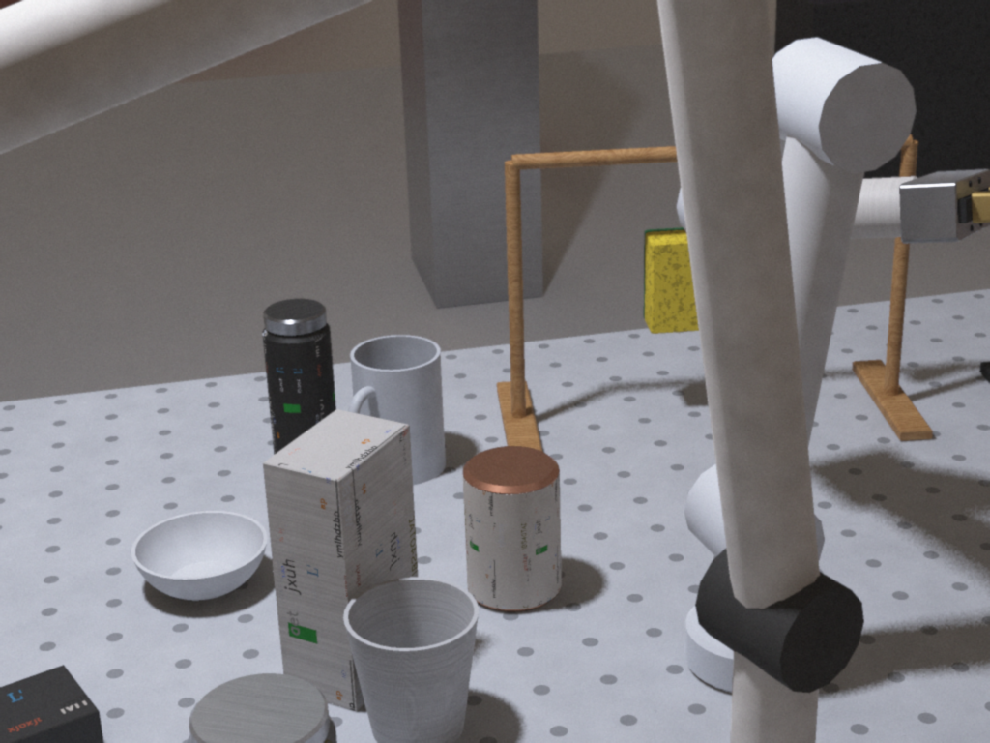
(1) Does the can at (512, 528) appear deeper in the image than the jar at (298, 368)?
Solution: No.
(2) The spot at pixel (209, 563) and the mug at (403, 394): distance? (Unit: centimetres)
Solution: 22
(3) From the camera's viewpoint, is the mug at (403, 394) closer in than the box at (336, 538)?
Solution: No.
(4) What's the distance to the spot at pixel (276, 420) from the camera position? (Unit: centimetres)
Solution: 147
